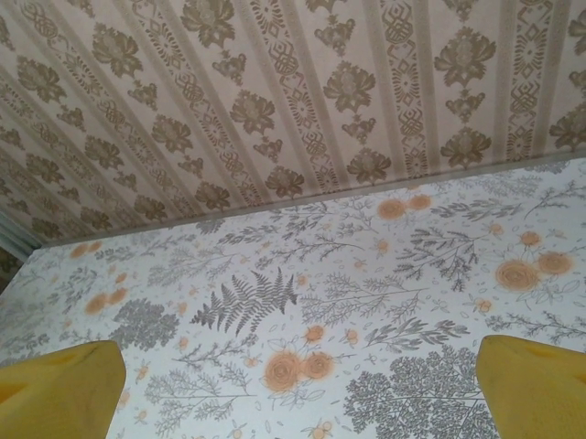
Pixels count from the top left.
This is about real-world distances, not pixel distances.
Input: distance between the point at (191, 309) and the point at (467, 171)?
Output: about 17.8 inches
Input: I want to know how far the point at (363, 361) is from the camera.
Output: about 15.1 inches
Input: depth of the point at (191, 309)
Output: about 20.2 inches
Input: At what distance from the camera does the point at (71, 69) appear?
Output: about 19.5 inches
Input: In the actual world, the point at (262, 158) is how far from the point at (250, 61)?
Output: about 6.2 inches
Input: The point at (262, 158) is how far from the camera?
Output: about 22.6 inches
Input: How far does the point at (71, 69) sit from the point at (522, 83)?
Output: about 23.7 inches
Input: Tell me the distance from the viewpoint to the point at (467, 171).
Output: about 20.8 inches
